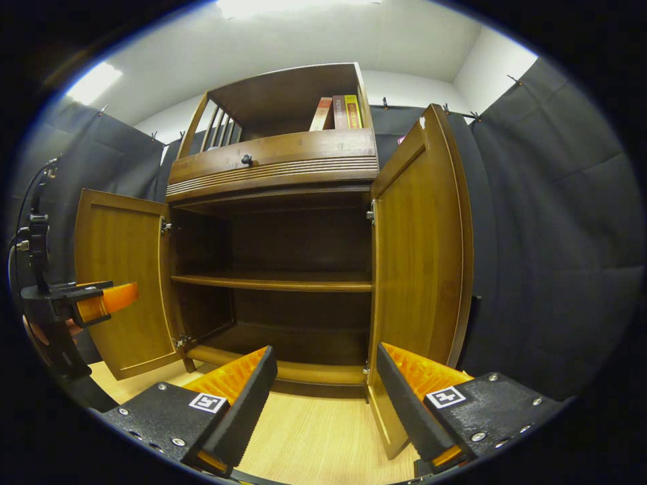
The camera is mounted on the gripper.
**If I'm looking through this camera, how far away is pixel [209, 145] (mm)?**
732 mm.

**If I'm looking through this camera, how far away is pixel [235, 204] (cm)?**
56.1 cm.

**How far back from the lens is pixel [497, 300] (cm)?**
75.7 cm.

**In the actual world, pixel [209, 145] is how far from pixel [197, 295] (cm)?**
67.7 cm.

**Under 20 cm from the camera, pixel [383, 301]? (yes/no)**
No.

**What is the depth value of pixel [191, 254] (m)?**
0.618 m.

